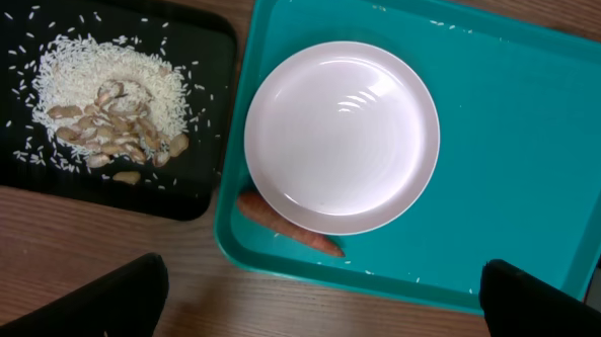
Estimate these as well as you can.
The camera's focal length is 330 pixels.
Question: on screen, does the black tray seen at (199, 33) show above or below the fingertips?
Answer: above

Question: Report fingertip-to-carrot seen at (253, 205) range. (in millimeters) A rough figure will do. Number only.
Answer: 236

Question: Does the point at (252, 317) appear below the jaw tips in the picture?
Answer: yes

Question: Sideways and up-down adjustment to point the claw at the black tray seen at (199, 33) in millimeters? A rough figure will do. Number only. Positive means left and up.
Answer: [118, 40]

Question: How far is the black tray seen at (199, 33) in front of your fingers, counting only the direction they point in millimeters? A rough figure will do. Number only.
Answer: 256

